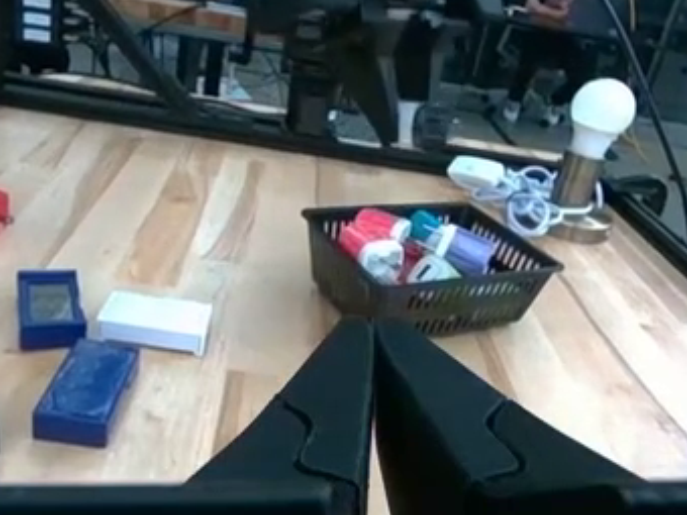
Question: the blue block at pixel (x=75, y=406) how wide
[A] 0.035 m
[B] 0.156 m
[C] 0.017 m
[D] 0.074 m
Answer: A

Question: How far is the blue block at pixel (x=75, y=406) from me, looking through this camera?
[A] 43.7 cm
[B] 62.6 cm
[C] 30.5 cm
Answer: C

